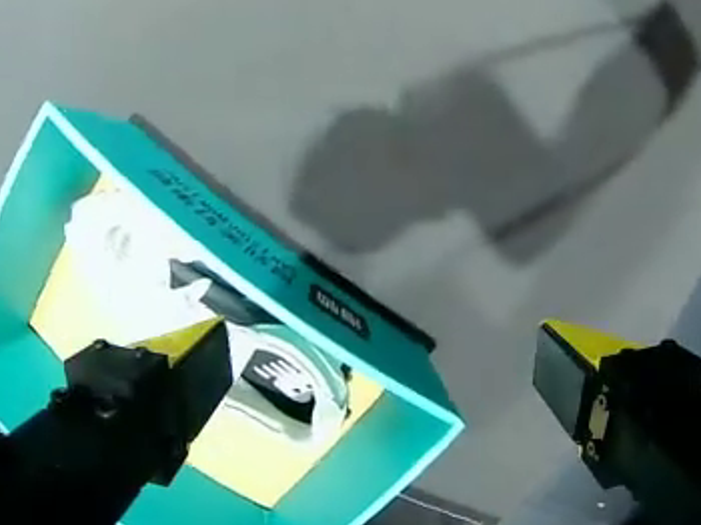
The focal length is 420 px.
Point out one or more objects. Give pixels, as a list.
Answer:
- shoebox [207,207]

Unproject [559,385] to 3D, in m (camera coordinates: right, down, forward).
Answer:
(0.052, 0.035, 0.098)

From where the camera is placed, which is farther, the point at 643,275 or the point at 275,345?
the point at 643,275

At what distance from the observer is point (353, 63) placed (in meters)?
0.357

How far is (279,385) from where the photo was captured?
36.7cm

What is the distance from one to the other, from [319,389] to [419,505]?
10.90 inches

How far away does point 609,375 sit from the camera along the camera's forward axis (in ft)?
0.251

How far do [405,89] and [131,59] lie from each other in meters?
0.279

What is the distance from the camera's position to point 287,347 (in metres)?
0.317

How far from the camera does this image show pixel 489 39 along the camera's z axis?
0.353 meters

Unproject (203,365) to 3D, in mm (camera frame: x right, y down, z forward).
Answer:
(-38, 28, 104)

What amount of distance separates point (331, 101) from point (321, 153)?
0.048m

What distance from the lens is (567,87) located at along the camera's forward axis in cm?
36.4

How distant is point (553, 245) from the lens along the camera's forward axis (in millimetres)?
399

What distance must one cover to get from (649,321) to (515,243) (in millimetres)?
227

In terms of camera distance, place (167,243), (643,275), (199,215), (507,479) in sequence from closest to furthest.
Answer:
(199,215)
(167,243)
(643,275)
(507,479)

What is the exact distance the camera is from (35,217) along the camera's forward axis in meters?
0.297

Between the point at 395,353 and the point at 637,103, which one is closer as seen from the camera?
the point at 395,353
